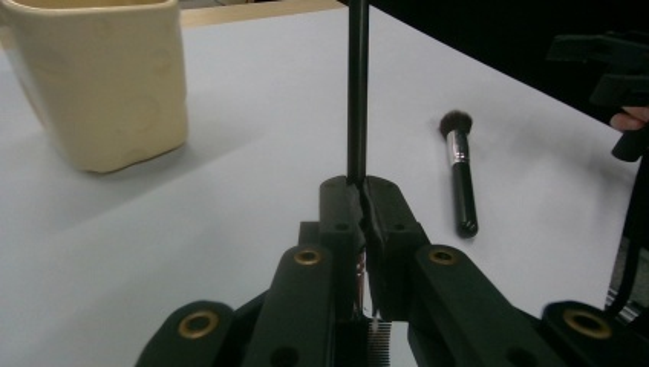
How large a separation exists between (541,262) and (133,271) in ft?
0.95

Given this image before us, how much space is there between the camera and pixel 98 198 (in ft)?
0.70

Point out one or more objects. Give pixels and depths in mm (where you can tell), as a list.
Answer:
- cup (98, 75): 180 mm
- stick (355, 92)

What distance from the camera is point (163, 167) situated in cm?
24.4

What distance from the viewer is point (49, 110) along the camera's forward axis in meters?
0.19

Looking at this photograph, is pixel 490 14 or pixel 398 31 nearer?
pixel 398 31

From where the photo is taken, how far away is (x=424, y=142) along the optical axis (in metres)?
0.34

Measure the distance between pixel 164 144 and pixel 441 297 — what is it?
0.23m

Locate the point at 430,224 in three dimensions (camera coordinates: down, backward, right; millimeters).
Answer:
(32, -265, 84)

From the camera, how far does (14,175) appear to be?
21.3 cm

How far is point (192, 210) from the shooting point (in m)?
0.22

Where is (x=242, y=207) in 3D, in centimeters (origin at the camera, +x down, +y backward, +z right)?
(1.7, -23.5, -5.8)

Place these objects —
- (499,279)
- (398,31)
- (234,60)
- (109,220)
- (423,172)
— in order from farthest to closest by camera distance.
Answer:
(398,31)
(234,60)
(423,172)
(499,279)
(109,220)

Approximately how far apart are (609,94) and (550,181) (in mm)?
113

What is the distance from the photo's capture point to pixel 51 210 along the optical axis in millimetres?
201

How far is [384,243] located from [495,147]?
34.5 centimetres

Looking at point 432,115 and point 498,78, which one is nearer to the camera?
point 432,115

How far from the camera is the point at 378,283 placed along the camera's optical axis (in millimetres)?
82
